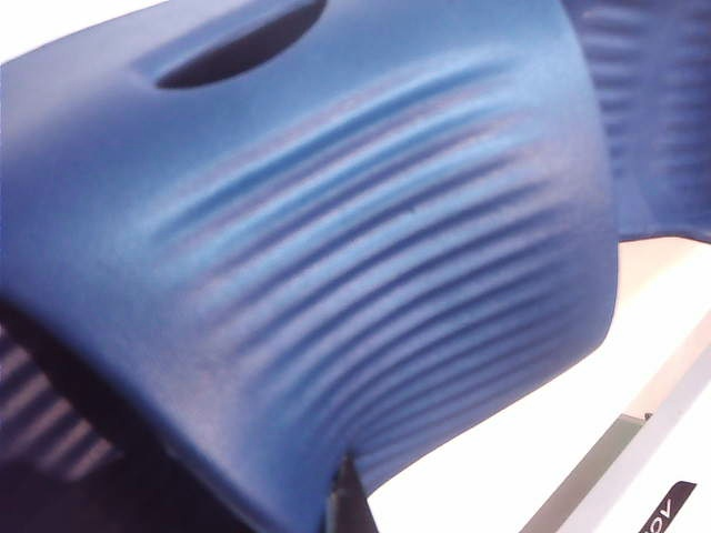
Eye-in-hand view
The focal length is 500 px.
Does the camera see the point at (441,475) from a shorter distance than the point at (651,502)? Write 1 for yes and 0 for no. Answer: 1
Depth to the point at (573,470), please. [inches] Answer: About 11.7 inches.
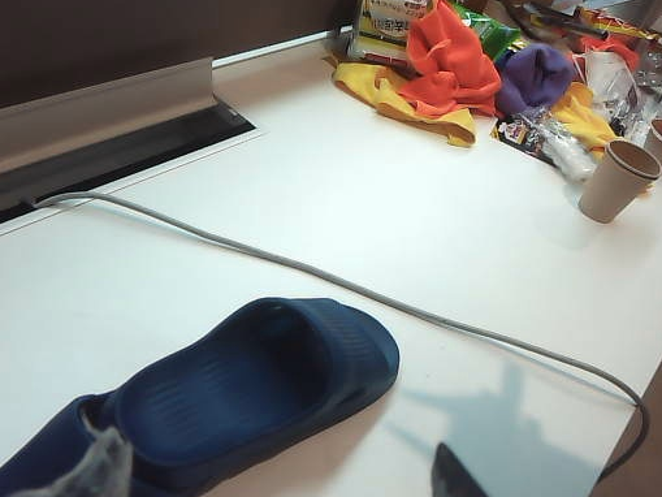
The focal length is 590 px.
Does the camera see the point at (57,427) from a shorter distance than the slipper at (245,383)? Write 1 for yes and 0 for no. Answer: 1
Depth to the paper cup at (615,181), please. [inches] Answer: About 31.2 inches.
